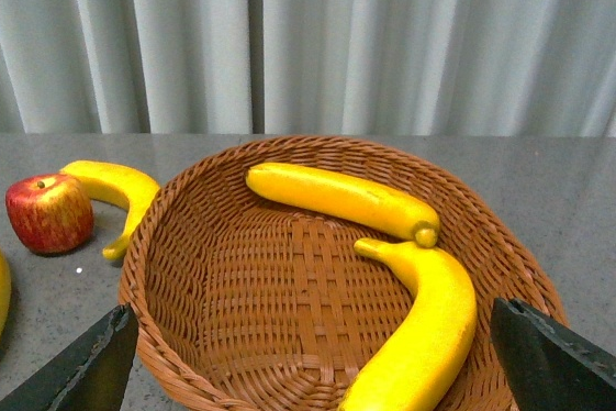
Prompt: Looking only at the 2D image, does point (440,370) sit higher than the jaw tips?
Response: no

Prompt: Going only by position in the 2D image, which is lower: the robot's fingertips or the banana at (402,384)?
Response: the banana at (402,384)

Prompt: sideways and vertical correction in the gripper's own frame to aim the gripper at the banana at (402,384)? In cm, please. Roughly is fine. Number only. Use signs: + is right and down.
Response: (6, 11)

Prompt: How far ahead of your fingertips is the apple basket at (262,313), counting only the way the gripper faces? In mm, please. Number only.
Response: 157

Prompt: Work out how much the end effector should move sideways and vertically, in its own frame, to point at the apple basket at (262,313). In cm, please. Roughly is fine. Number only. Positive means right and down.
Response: (-1, 15)

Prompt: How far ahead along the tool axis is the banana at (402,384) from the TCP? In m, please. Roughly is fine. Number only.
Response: 0.07

